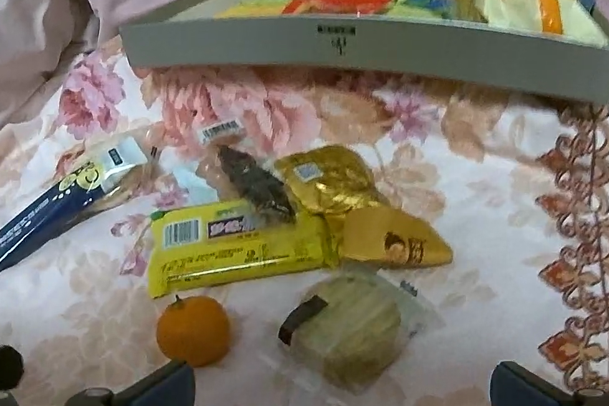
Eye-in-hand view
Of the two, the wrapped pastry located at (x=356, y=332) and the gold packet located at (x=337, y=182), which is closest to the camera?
the wrapped pastry
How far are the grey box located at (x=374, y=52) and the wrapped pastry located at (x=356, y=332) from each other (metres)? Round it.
approx. 0.16 m
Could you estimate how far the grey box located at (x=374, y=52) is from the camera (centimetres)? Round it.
approx. 25 cm
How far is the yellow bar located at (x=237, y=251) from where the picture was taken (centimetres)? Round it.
approx. 25 cm
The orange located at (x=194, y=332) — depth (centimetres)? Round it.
approx. 20 cm
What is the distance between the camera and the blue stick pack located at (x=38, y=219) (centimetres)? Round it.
approx. 27 cm
